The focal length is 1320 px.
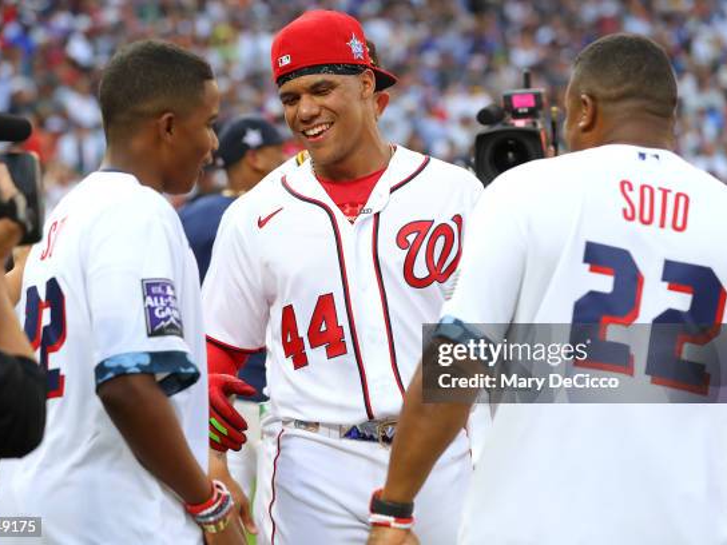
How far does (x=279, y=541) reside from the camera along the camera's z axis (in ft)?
15.5

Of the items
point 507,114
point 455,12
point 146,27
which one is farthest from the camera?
point 455,12

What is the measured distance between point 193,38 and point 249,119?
14477 mm

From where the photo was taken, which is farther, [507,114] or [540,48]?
[540,48]

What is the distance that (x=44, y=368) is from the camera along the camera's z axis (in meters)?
3.60

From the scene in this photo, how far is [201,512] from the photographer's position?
3.57m

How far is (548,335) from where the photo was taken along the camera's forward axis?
139 inches

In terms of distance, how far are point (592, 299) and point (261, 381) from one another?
3751 millimetres

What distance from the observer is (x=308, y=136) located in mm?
4873

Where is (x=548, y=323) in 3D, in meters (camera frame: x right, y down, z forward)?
(0.49, 0.14, 3.51)

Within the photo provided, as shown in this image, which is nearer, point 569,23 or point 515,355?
point 515,355

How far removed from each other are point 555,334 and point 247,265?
157 cm

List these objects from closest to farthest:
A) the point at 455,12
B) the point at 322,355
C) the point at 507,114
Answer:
1. the point at 322,355
2. the point at 507,114
3. the point at 455,12

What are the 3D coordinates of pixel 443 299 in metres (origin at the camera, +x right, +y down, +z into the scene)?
(0.28, 0.10, 4.67)

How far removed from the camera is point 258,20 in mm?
22887

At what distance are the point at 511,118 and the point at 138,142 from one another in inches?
82.3

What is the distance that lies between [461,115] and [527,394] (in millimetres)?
19081

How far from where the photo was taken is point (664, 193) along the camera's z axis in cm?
359

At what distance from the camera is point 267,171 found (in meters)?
7.88

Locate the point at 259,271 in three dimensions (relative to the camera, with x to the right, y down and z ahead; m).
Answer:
(-0.37, 0.00, 4.74)

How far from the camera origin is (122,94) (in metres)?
3.86

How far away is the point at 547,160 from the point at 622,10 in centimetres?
2460

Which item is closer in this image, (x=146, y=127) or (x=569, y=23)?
(x=146, y=127)
